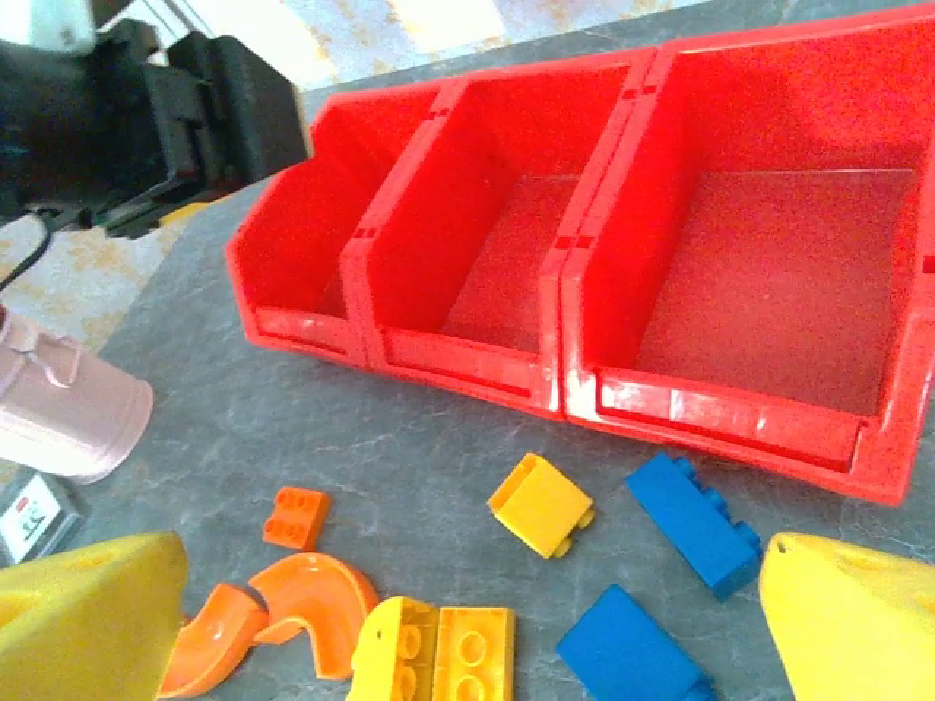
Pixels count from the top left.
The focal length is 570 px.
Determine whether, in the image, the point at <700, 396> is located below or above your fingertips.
Above
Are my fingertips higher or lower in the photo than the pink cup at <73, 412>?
Lower
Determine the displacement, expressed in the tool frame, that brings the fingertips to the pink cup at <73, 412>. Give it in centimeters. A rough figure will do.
28 centimeters left, 14 centimeters down and 27 centimeters forward
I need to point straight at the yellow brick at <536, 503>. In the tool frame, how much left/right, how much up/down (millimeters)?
26 millimeters right and 91 millimeters down
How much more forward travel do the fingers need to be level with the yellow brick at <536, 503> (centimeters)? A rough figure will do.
12 centimeters
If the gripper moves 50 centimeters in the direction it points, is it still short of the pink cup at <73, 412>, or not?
No
